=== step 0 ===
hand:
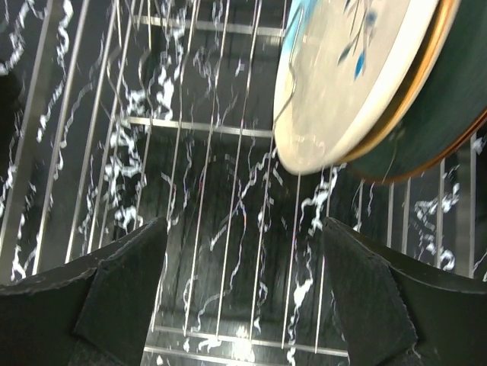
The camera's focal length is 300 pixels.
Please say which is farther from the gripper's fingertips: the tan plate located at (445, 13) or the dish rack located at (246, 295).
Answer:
the dish rack
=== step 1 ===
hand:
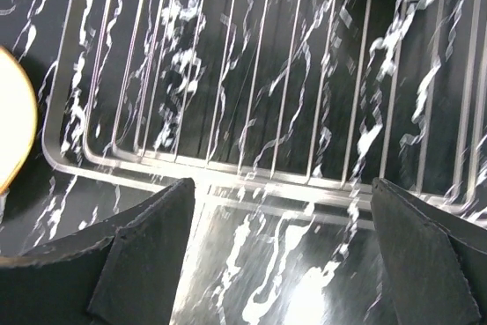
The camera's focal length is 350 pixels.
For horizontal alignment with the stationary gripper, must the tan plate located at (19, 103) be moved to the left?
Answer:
no
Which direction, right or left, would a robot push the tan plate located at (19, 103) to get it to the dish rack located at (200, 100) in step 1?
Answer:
right
